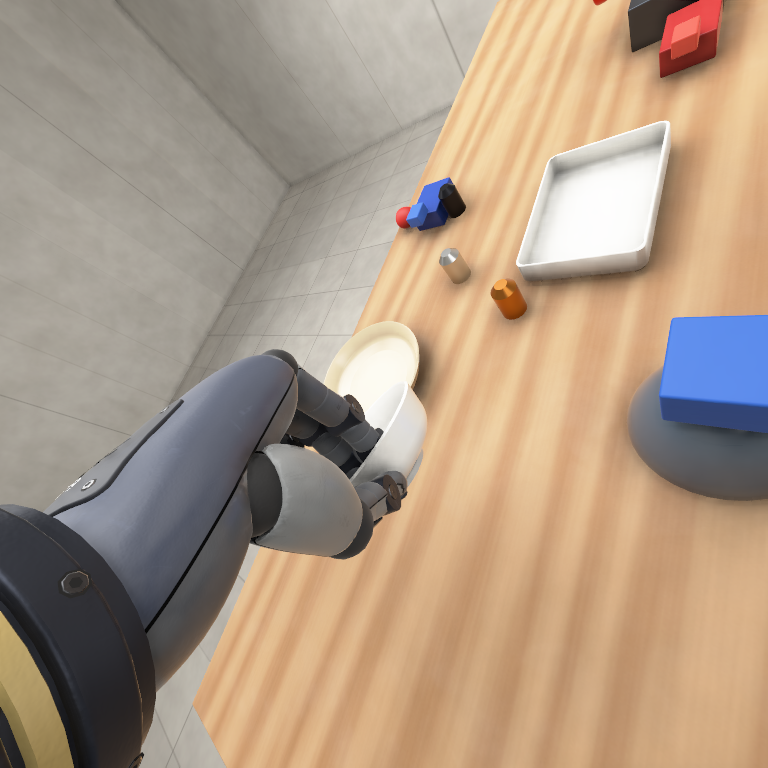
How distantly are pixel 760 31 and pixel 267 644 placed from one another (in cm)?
86.3

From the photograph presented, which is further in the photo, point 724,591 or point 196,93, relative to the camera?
point 196,93

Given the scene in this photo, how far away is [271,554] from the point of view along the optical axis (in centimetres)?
47.1

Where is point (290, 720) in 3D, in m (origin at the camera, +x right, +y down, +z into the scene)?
(-0.093, 0.334, 0.355)

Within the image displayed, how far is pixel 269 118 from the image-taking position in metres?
3.129

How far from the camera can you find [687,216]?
341 mm

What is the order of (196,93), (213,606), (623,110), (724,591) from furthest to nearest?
(196,93) > (623,110) > (724,591) > (213,606)

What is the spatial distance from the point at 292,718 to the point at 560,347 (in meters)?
0.456

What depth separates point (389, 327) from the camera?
493 mm

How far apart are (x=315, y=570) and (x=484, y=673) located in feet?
0.690

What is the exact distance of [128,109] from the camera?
9.106 feet

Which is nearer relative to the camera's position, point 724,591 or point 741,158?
point 724,591

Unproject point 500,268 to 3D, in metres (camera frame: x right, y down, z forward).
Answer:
(0.147, -0.146, 0.453)

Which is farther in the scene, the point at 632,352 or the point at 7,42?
the point at 7,42

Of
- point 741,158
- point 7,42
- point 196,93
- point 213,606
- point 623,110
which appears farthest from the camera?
point 196,93

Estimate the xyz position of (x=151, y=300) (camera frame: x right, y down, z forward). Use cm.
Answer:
(-195.0, -70.0, 300.0)

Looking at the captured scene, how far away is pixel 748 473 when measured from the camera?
8.63 inches

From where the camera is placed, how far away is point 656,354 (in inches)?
12.02

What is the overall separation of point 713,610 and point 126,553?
319 millimetres

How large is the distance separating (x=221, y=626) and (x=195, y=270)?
9.301 ft

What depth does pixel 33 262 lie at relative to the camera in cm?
247.0

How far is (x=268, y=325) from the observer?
2.675 meters

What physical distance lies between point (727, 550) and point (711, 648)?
0.060m
